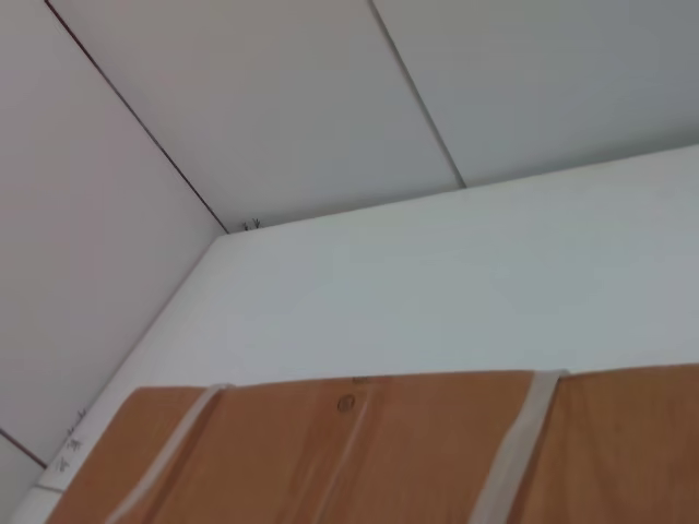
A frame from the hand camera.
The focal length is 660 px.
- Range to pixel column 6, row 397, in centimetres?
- 83.1 centimetres
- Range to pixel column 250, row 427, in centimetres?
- 39.5 centimetres
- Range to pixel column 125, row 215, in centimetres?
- 96.9 centimetres
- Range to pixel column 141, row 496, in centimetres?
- 40.2 centimetres
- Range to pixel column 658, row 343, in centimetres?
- 47.1 centimetres
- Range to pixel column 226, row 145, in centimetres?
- 92.7 centimetres
